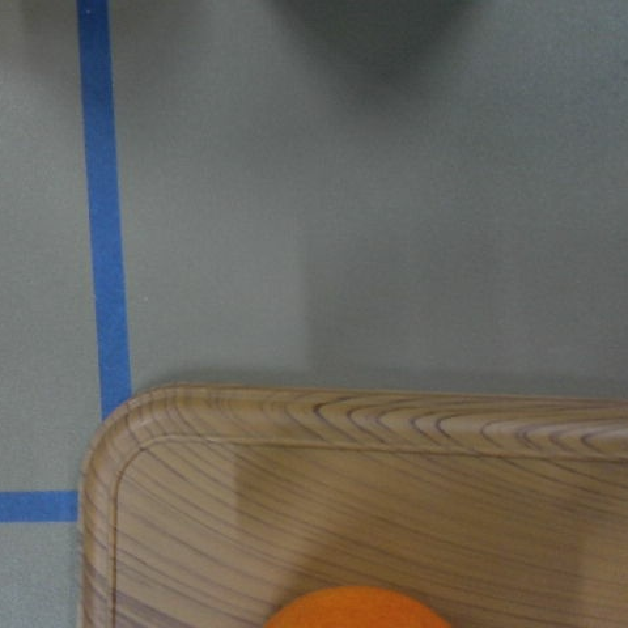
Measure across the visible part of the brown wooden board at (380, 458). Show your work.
Physical size ≈ 5.4 cm
Endpoints: (380, 391), (380, 585)
Size in the image = 585 - 391 = 194 px
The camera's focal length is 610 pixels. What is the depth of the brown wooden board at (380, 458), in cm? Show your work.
Distance = focal length · physical size / size in the image = 610 · 5.4 / 194 = 17.0 cm
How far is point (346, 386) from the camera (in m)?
0.184
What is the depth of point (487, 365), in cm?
18.0
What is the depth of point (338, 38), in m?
0.185
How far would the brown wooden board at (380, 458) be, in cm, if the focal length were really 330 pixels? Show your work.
Distance = focal length · physical size / size in the image = 330 · 5.4 / 194 = 9.2 cm
